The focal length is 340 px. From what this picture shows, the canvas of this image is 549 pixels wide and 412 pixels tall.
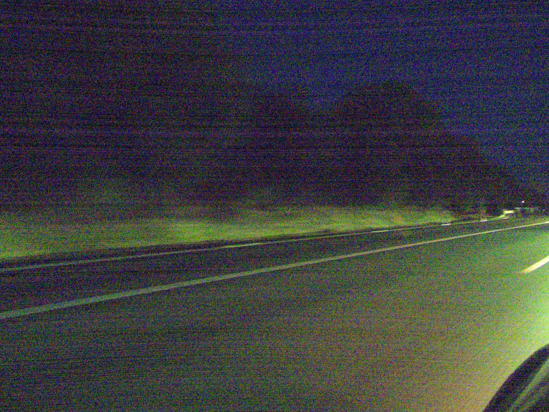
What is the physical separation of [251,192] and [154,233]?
776 cm

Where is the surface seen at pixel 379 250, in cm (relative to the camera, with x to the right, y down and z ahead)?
(327, 135, 1093)

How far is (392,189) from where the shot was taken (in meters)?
29.1

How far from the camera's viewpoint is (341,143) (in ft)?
87.6

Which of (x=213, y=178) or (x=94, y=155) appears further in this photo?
(x=213, y=178)

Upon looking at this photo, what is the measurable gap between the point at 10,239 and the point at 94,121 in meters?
6.41

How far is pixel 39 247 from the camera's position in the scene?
10397 millimetres

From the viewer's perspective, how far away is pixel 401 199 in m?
33.8

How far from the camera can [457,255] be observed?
1029 centimetres

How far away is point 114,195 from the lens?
13.6 m

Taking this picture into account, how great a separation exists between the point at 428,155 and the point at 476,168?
466 inches

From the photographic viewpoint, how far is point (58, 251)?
10.6m

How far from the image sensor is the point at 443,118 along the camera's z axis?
43.5m

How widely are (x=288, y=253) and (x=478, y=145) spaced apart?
56.3 metres

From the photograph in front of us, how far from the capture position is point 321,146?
80.3 feet

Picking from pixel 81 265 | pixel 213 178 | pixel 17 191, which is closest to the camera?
pixel 81 265

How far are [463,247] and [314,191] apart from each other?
13.7m

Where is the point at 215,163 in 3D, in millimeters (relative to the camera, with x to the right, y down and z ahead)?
(-3312, -2282, 18938)

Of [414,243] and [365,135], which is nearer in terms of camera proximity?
[414,243]

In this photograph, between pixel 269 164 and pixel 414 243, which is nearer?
pixel 414 243

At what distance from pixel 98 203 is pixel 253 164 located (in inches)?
400

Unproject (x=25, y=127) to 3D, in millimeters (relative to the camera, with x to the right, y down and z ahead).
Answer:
(-10001, -3020, 13033)

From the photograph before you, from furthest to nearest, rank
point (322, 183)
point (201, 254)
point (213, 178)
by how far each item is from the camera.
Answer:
point (322, 183)
point (213, 178)
point (201, 254)
